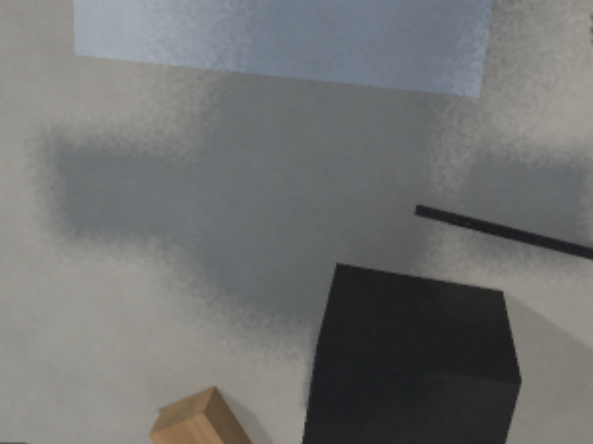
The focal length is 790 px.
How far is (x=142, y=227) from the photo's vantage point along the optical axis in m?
0.244

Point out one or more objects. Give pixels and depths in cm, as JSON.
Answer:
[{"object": "cube", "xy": [408, 403], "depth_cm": 19.4}]

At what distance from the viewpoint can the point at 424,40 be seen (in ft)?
0.691

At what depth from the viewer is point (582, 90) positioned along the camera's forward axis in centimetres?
20.9

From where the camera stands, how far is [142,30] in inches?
8.73

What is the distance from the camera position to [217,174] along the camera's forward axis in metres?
0.234

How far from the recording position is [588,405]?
0.800ft

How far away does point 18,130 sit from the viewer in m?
0.238
